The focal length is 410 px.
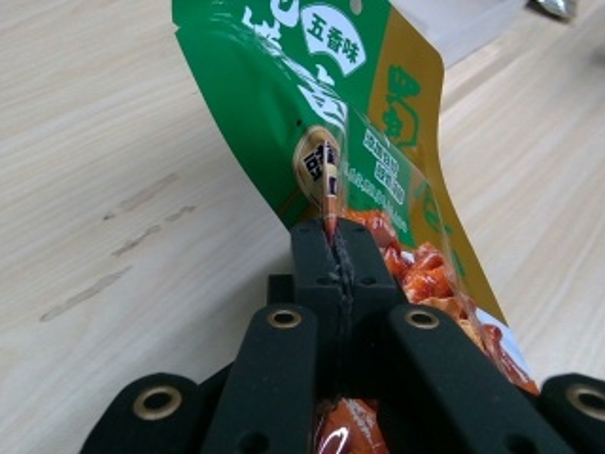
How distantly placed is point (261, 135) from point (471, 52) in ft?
1.066

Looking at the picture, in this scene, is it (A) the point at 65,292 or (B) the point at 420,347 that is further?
(A) the point at 65,292

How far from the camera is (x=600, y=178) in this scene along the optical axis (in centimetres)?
30.3

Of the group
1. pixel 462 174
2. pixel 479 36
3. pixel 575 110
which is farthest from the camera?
pixel 479 36

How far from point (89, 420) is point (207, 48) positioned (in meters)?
0.160

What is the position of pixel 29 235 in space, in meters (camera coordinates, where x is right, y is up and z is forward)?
(-0.148, -0.005, 0.217)

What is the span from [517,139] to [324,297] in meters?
0.294

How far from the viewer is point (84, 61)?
30.1 centimetres

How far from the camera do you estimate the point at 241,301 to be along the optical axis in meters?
0.213

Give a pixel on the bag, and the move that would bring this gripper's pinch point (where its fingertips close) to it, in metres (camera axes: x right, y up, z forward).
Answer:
[335, 142], offset (0.004, 0.033, 0.012)

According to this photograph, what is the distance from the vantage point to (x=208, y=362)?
194 millimetres

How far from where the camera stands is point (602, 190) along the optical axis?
296 mm

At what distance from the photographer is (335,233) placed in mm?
103

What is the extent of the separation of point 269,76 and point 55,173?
0.188m

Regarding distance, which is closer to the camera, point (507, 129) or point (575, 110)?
point (507, 129)

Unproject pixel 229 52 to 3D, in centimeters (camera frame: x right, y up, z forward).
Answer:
(-2.0, 4.8, 11.3)

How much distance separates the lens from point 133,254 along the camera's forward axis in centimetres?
22.0

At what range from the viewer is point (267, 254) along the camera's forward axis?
23.1cm
